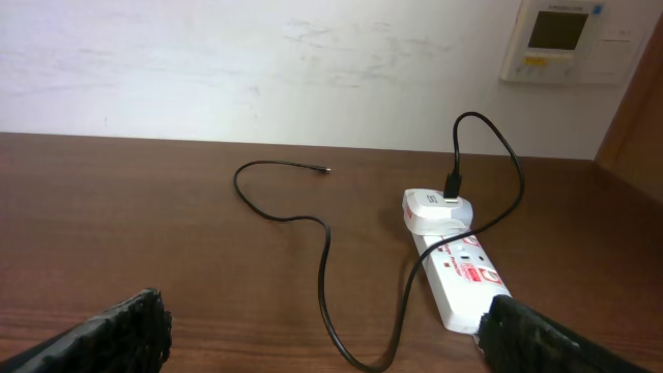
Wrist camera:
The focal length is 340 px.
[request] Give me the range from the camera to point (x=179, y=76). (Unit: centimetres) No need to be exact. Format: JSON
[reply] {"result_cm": 56}
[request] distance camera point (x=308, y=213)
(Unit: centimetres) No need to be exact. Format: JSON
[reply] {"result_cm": 44}
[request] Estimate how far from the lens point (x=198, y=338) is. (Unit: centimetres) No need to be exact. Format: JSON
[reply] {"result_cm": 27}
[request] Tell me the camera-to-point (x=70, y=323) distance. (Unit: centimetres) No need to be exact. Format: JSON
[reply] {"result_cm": 27}
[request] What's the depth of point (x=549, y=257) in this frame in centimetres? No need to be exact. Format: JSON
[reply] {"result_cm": 39}
